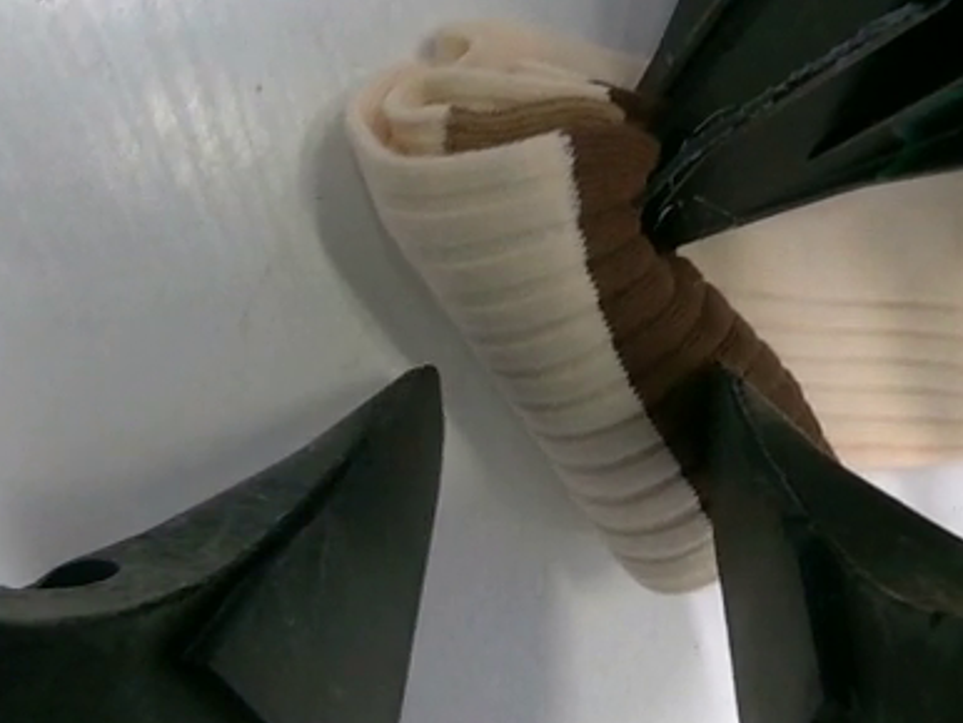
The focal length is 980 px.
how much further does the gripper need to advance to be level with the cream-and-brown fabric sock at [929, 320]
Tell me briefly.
4.5 cm ahead.

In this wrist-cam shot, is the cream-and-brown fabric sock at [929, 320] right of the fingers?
Yes.

